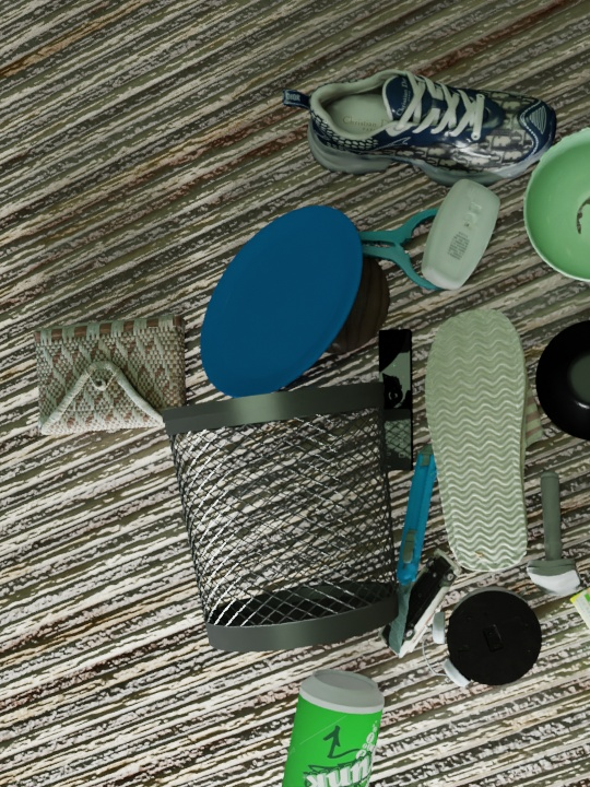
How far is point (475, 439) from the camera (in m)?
0.993
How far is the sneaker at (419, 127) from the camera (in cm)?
101.1
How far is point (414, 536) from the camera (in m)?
1.022
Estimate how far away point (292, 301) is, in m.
1.036
